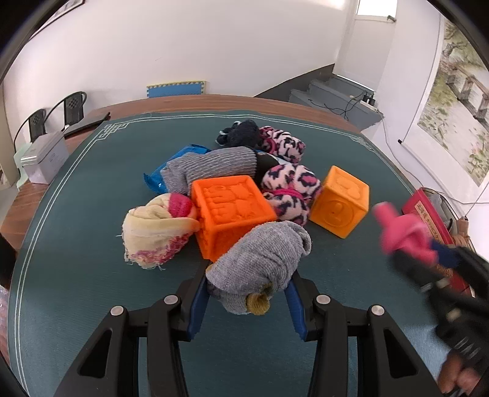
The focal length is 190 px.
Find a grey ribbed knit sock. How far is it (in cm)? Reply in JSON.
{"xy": [180, 171], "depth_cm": 15.6}
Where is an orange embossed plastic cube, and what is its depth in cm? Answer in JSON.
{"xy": [342, 204], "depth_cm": 17.6}
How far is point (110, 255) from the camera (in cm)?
14.3
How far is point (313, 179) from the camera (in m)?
0.164
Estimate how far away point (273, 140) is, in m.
0.262
